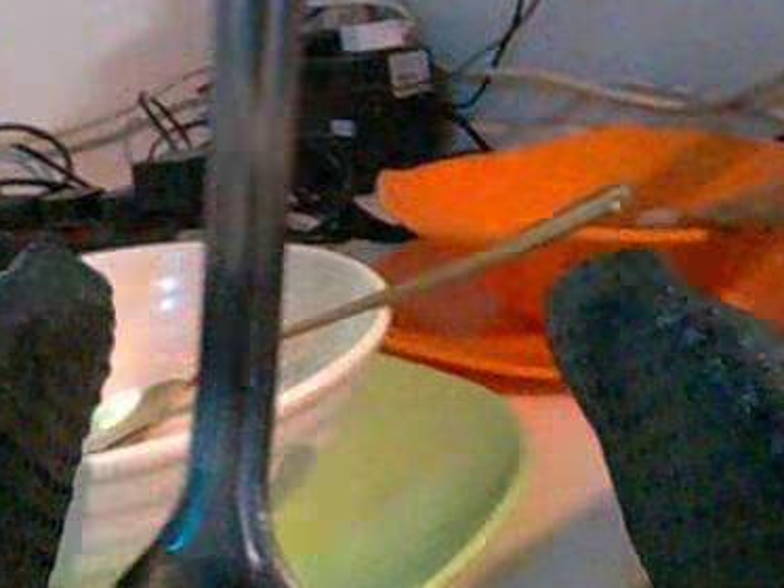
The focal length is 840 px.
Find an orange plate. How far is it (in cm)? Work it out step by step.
Location: (417, 196)
Edge pixels: (393, 213), (780, 143)
Size in pixels = √((780 - 393)² + (213 - 143)²) = 393 px
True size ≈ 18.0 cm
Distance = focal length × true size / size in pixels = 840 × 18.0 / 393 = 38.5 cm
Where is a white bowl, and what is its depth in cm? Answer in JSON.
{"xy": [127, 490], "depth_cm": 16.5}
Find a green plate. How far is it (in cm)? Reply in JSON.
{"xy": [402, 500], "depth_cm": 24.0}
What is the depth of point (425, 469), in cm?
25.3
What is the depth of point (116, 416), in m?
0.302
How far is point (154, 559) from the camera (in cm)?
7.4
